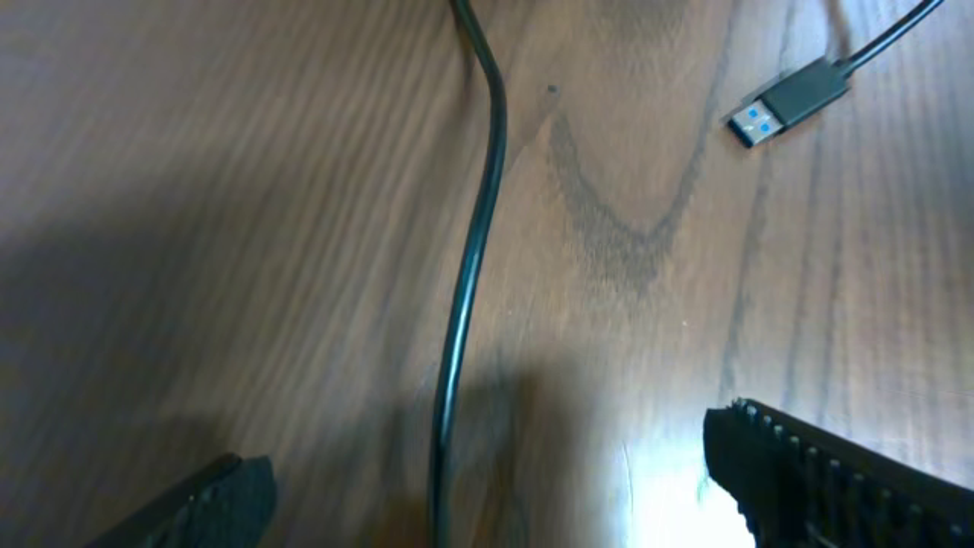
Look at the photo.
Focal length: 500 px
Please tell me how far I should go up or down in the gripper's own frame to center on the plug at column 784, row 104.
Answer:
Up: 0.051m.
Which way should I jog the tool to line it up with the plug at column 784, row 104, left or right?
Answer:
Right.
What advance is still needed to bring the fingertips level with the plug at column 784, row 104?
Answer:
0.103m.
